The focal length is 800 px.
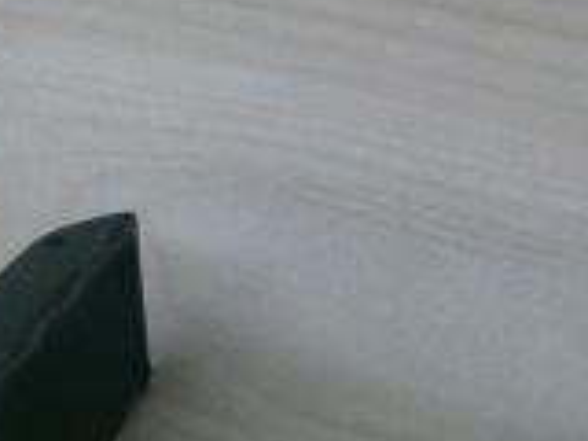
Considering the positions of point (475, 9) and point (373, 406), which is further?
point (475, 9)

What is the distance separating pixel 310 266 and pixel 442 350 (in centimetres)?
2.2

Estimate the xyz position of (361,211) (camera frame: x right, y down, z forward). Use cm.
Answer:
(1.0, -0.1, 11.6)

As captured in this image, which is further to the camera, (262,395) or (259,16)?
(259,16)

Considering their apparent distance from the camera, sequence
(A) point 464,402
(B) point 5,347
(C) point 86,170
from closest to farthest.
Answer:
(B) point 5,347 < (A) point 464,402 < (C) point 86,170

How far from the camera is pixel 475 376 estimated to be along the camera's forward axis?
10.3 centimetres

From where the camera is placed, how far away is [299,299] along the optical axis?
0.111m

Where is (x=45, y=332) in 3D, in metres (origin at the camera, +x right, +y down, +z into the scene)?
(-0.021, 0.009, 0.070)

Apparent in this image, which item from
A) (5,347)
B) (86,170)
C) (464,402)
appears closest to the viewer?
(5,347)

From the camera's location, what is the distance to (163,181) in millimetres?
122

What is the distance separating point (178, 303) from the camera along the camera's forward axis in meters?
0.112

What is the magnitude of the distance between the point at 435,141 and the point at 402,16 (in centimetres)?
2.6

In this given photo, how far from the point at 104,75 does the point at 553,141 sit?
7.2 cm

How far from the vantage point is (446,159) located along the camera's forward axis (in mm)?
119

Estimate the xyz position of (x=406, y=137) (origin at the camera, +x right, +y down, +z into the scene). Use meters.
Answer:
(0.017, -0.013, 0.121)

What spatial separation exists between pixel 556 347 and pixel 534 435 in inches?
0.48

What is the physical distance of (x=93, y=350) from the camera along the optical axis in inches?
3.12

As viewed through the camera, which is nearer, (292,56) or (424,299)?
(424,299)

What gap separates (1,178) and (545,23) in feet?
0.294

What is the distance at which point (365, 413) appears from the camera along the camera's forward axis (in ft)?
0.335

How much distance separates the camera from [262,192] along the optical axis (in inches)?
4.69

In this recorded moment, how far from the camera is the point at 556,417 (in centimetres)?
9.9

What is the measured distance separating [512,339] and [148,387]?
48 millimetres
